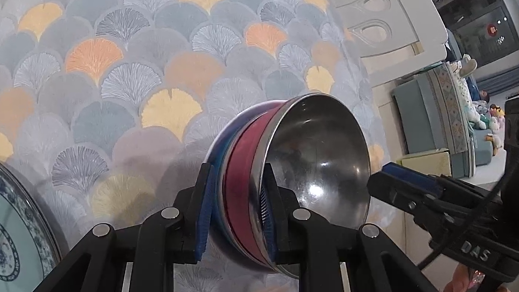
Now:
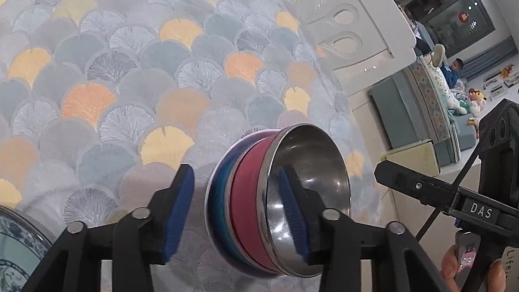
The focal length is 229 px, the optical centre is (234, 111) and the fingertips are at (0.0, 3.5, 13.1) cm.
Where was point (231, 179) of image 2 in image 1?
[230, 152]
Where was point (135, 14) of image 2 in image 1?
out of view
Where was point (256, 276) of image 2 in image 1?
[249, 267]
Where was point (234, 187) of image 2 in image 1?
[231, 161]
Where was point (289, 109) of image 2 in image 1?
[310, 88]
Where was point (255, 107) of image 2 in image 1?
[274, 81]
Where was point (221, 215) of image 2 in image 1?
[215, 191]
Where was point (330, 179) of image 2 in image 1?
[349, 165]
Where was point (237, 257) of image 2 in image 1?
[230, 242]
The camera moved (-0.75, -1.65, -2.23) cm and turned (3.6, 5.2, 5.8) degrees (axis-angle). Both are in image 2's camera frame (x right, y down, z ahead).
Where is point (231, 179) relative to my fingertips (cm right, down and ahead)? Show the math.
Match in image 1: (230, 152)
Lens distortion: too large to triangulate
Depth by eye ≈ 15.1 cm
Right of the camera = (x − centre x) × depth / focal length = (231 − 234) × 15.1 / 229 = -0.2 cm
Down from the camera = (y − centre y) × depth / focal length = (179 − 111) × 15.1 / 229 = 4.5 cm
From the fingertips = (right, down, depth) − fingertips = (-0.2, 4.5, 15.1) − (0.0, 3.5, 13.1) = (-0.2, 1.0, 2.0) cm
Between the fingers? no
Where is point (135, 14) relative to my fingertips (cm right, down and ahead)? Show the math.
Match in image 1: out of view, so can't triangulate
Depth by eye ≈ 25.1 cm
Right of the camera ≈ -12.5 cm
Down from the camera ≈ -12.2 cm
From the fingertips = (right, down, depth) − fingertips = (-12.5, -12.2, 25.1) − (0.0, 3.5, 13.1) = (-12.5, -15.7, 12.0) cm
Between the fingers? no
